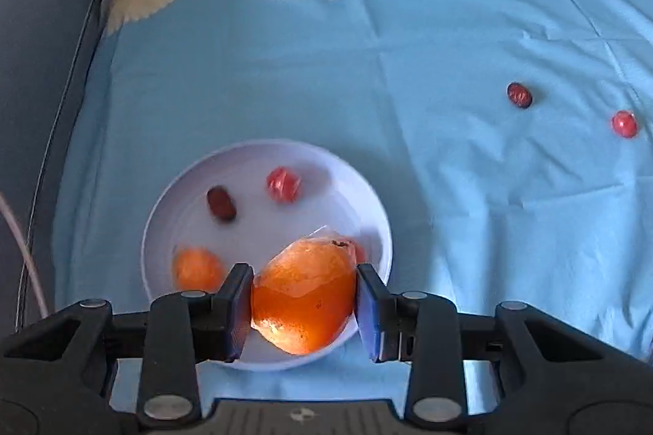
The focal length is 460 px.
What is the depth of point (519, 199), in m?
0.388
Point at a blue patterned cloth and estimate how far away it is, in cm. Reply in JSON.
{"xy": [443, 48], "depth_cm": 50.6}
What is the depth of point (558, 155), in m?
0.416
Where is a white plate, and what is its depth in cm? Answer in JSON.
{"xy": [369, 211], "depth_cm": 37.5}
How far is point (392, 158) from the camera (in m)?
0.427
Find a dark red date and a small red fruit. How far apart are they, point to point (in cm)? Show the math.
Dark red date: at (221, 203), depth: about 38.3 cm
Small red fruit: at (284, 183), depth: about 37.8 cm
Difference in the image plane: about 5.6 cm
Depth difference = 38.3 - 37.8 = 0.5 cm
Distance = sqrt(difference in the image plane^2 + depth difference^2) = sqrt(5.6^2 + 0.5^2) = 5.6 cm
